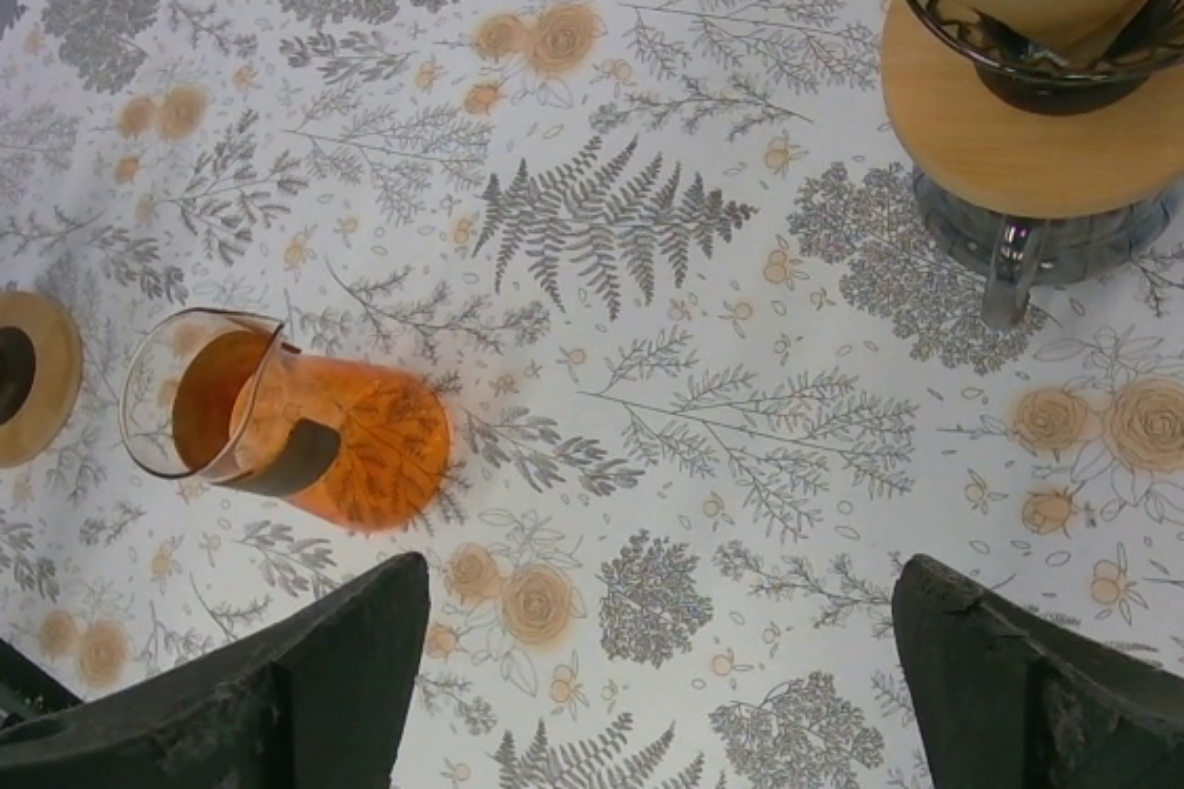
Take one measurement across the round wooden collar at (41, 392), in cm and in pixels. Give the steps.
Physical size ≈ 10.5 cm
Edge pixels: (41, 295), (41, 451)
Size in the image = 451 − 295 = 156 px
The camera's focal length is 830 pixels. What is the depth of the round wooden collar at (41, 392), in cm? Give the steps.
Depth = focal length × physical size / size in the image = 830 × 10.5 / 156 = 55.9 cm
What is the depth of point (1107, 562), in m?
0.334
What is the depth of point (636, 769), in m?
0.380
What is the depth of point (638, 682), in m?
0.387
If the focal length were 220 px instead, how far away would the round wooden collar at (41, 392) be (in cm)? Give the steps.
Depth = focal length × physical size / size in the image = 220 × 10.5 / 156 = 14.8 cm
